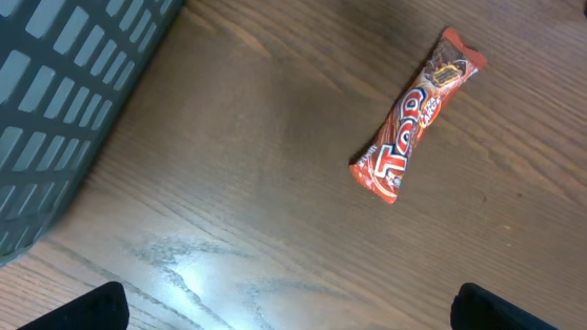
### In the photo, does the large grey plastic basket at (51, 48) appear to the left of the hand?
yes

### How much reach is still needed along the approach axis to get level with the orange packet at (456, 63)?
10.9 in

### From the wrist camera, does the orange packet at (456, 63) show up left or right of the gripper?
right

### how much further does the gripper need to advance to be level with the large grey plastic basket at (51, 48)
4.6 in

